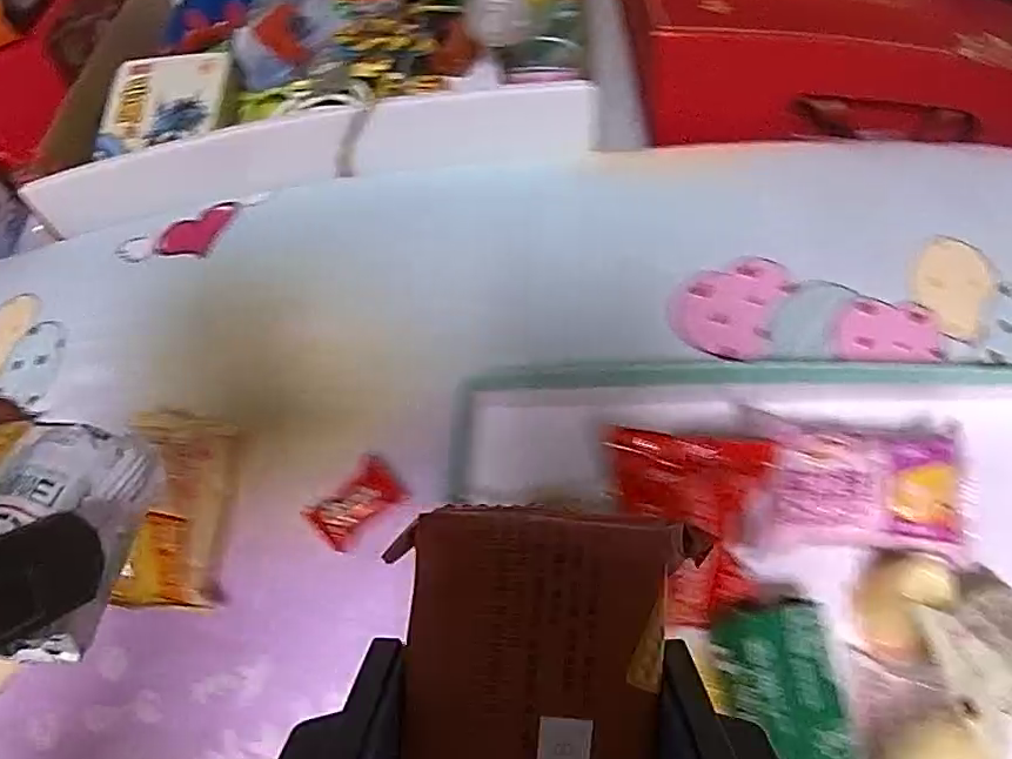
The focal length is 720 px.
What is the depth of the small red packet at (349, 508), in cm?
33.5
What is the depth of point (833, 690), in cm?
24.8
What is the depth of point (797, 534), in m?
0.274
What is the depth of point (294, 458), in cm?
34.0
